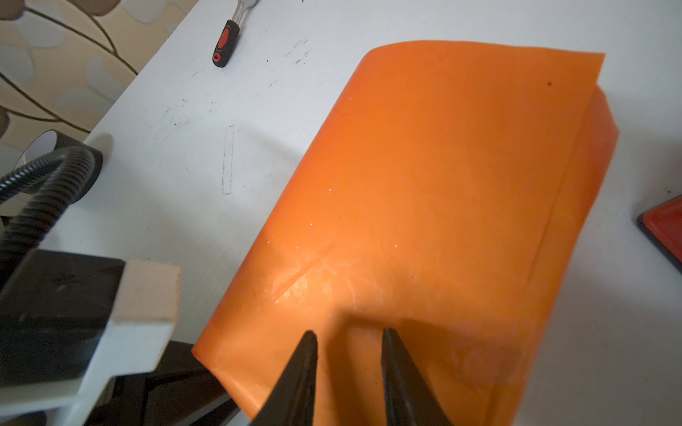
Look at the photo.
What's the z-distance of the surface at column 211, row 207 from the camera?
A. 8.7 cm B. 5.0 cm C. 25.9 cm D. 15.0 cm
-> C.
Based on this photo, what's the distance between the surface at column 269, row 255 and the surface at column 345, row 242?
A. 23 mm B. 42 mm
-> B.
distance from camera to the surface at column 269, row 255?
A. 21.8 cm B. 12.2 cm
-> B.
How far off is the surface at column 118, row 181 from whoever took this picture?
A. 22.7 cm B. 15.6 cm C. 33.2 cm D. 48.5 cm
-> C.
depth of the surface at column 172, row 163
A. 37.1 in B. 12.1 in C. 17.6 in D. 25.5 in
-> B.
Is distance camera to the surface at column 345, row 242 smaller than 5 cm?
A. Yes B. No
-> B.
